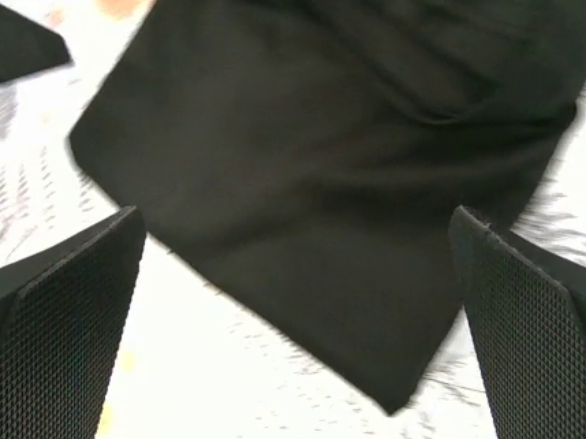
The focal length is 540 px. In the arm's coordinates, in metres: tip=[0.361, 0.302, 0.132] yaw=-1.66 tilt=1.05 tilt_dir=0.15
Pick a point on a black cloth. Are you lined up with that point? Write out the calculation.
Black cloth: at (365, 51)
Going straight down, the gripper lands at: (391, 219)
Offset right in the image: about -0.011 m
Offset up in the image: about 0.082 m
Image right, in the arm's axes = (cos(yaw), sin(yaw)) = (cos(-1.66), sin(-1.66)) = (-0.089, -0.996)
Image up, in the arm's axes = (-sin(yaw), cos(yaw)) = (0.996, -0.089)
Move = offset right * image right + offset up * image up = -0.011 * (-0.089, -0.996) + 0.082 * (0.996, -0.089) = (0.083, 0.004) m
New position = tip + move = (0.361, 0.302) + (0.083, 0.004) = (0.444, 0.306) m
Length of the move = sqrt(0.083^2 + 0.004^2) = 0.083 m
Lined up (within 0.02 m)? 0.083 >= 0.02, so no
